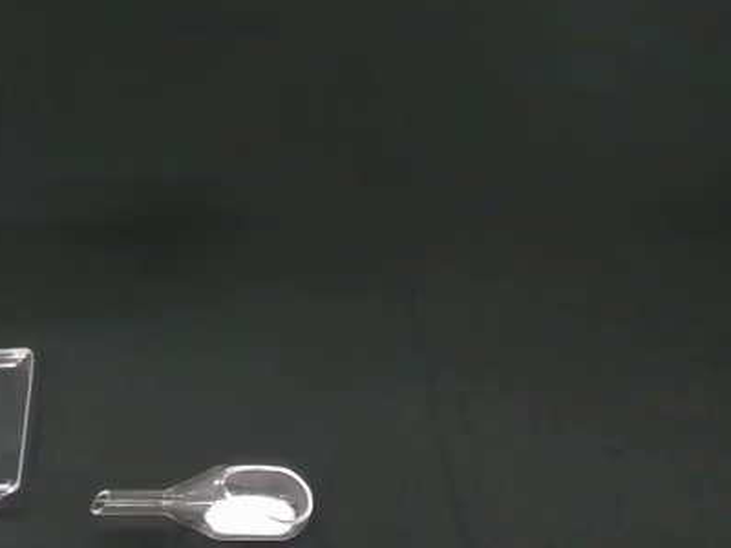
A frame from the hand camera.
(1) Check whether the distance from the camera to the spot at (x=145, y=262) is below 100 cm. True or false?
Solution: true
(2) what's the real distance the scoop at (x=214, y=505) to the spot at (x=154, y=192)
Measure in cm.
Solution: 25.3
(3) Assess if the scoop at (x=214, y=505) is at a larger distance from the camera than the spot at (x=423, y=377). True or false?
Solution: false
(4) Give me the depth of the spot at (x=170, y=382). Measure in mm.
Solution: 603
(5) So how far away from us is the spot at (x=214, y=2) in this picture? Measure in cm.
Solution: 90.3
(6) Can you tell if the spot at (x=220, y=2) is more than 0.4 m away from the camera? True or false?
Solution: true
